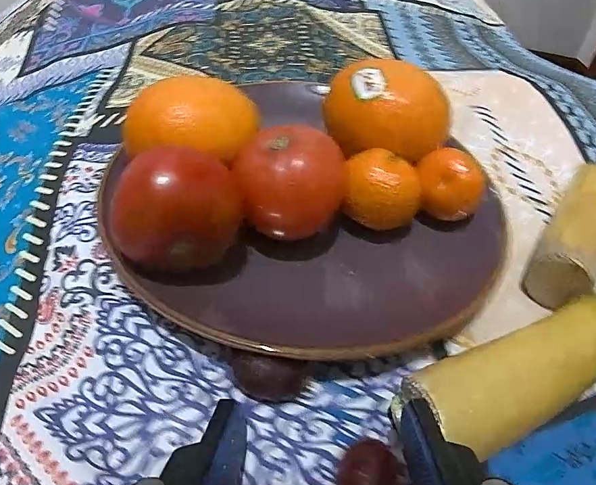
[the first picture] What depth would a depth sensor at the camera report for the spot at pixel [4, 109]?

Judging by eye, the spot at pixel [4, 109] is 27.7 cm from the camera.

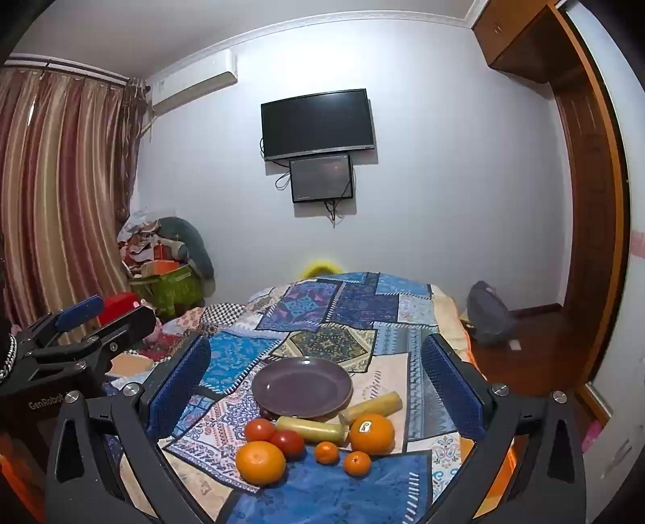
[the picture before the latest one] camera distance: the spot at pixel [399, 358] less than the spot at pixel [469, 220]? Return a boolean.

True

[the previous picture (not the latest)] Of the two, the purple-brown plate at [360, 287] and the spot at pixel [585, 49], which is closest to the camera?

The nearer to the camera, of the purple-brown plate at [360, 287] and the spot at pixel [585, 49], is the purple-brown plate at [360, 287].

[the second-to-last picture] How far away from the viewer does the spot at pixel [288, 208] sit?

The range from the camera to the spot at pixel [288, 208] is 15.5 cm.

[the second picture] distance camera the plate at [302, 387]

The plate at [302, 387] has a depth from the camera of 45.6 cm.

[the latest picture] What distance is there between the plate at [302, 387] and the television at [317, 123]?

The distance of the plate at [302, 387] from the television at [317, 123] is about 152.1 cm.

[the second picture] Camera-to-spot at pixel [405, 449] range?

The depth of the spot at pixel [405, 449] is 27.9 cm.

